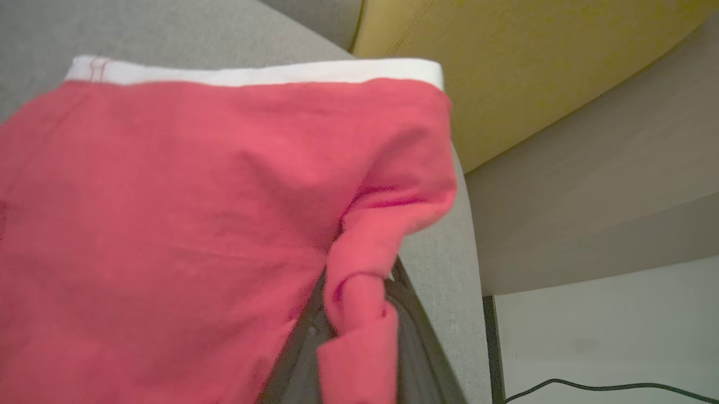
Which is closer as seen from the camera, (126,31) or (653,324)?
(126,31)

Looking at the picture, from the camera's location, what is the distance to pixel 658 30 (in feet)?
0.927

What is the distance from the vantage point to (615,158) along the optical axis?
366mm

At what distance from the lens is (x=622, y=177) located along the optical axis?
35.6 cm

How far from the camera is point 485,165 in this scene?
1.775ft

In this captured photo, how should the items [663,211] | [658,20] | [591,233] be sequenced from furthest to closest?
[591,233] > [663,211] > [658,20]

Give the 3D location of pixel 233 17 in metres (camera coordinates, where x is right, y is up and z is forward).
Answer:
(-0.097, 0.160, 0.208)

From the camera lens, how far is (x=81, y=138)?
96 mm

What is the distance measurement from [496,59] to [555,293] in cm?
51.8

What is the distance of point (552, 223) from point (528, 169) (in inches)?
4.14

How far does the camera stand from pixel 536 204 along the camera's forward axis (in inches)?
17.61

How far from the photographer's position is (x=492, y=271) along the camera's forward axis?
0.546m

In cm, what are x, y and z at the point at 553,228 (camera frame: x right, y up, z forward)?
(29.6, -0.5, 41.9)

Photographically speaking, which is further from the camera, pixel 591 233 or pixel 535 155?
pixel 535 155

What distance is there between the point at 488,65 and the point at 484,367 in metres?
0.343

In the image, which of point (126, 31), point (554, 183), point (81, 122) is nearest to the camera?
point (81, 122)

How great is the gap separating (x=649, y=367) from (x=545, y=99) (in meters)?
0.483

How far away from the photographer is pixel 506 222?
0.483 m

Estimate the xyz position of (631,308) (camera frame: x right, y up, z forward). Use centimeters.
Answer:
(49.5, -15.3, 48.4)

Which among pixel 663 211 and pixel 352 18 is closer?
pixel 663 211

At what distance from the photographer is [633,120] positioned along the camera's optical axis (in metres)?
0.355

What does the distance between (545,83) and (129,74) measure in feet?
1.428

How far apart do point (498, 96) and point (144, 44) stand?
1.296ft
